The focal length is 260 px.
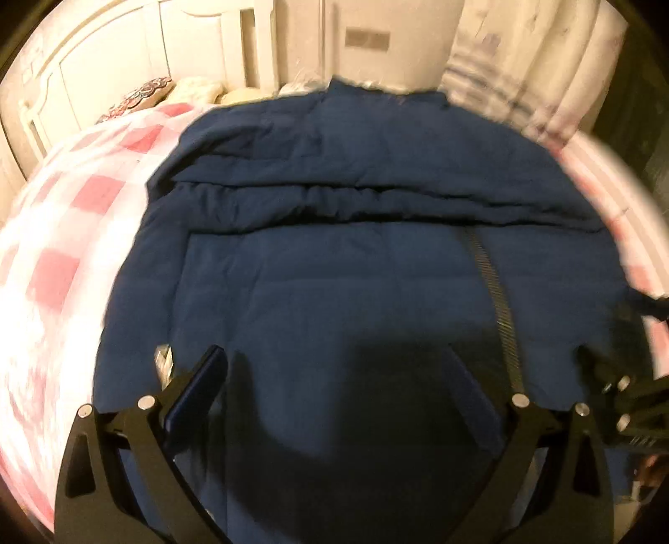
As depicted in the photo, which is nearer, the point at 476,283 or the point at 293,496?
the point at 293,496

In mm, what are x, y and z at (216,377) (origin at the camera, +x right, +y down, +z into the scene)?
(-49, 42, 95)

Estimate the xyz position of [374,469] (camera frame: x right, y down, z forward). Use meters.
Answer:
(0.018, 0.084, 0.089)

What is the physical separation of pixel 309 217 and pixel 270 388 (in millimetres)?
104

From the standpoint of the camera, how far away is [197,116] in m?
0.29

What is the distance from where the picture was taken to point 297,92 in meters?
0.74

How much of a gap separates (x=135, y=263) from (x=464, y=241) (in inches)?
8.90

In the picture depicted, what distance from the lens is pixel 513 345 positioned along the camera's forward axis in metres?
0.12

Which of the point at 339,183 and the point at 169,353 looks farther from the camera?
the point at 339,183

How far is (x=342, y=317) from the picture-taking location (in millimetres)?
130

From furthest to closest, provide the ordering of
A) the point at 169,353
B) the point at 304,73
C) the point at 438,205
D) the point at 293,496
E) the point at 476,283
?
the point at 304,73 → the point at 438,205 → the point at 476,283 → the point at 169,353 → the point at 293,496

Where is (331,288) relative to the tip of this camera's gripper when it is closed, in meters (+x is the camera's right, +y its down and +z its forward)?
(-0.002, -0.028, 0.008)

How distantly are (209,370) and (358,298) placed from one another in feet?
0.27

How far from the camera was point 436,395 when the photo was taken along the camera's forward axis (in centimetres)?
10.8

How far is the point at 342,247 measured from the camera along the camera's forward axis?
0.15 m

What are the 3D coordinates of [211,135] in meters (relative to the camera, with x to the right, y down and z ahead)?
(-0.090, -0.103, 0.154)

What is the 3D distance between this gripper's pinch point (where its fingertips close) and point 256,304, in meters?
0.04

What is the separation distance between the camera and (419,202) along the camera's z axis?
166mm

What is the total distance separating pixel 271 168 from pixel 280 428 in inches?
5.96

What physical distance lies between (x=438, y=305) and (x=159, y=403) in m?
0.14

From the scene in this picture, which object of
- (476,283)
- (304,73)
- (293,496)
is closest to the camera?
(293,496)

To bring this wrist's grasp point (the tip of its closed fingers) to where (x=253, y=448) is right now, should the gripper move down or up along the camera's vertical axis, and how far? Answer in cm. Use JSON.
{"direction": "down", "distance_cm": 4.2}

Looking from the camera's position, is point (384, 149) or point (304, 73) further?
point (304, 73)

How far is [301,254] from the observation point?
0.492 feet

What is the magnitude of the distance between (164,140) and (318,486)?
0.39m

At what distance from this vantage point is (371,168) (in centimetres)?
16.1

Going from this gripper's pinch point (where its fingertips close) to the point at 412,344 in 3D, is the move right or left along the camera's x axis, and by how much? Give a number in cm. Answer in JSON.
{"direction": "right", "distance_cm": 3.9}
